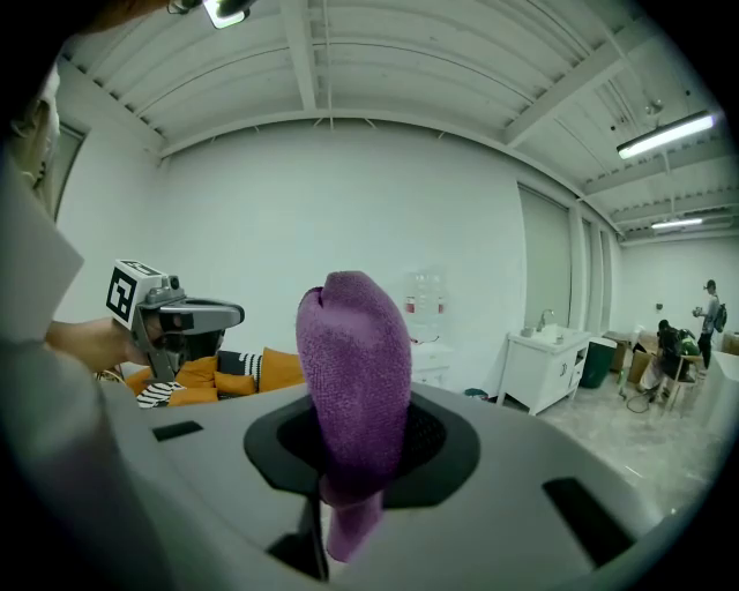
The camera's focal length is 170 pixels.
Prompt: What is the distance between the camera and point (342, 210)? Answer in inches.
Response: 53 inches

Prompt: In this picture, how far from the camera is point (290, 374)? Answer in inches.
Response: 44 inches

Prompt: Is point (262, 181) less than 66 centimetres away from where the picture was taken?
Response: No

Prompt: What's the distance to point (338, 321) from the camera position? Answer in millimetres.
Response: 70 millimetres

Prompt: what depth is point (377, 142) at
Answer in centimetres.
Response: 137 centimetres

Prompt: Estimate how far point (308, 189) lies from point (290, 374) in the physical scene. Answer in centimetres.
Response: 146 centimetres

